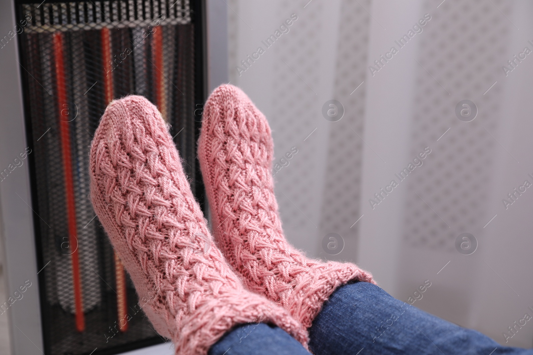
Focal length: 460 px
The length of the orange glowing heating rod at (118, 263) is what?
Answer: 30 centimeters.
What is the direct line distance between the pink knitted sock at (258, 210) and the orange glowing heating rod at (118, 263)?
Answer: 15 centimeters.
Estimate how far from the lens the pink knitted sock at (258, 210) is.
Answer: 46 centimeters.
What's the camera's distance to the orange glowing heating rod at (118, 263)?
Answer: 46 centimeters.
